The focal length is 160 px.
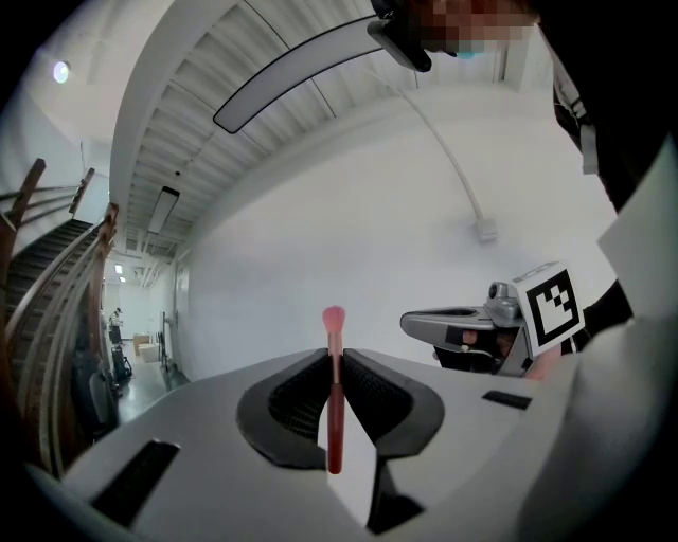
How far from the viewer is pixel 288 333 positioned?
885 millimetres

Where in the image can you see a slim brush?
[336,408]

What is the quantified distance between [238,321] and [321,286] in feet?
2.658

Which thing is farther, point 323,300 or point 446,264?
point 323,300

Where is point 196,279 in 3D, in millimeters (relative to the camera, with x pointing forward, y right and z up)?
(1647, -1740, -106)

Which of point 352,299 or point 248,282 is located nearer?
point 352,299

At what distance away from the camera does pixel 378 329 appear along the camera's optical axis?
0.671 meters

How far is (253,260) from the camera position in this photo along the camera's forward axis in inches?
43.76

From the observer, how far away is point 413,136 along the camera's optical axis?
68.4 cm

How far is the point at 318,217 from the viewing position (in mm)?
893

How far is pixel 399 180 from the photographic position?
2.307 feet

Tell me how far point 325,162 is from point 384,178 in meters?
0.439

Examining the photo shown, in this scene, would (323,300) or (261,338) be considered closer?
(323,300)

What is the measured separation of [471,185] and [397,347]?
0.816m

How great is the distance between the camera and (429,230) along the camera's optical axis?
622 millimetres

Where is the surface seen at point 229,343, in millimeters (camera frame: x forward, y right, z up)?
(1165, -905, -625)

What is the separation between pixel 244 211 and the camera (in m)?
1.287

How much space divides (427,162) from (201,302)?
7.688ft
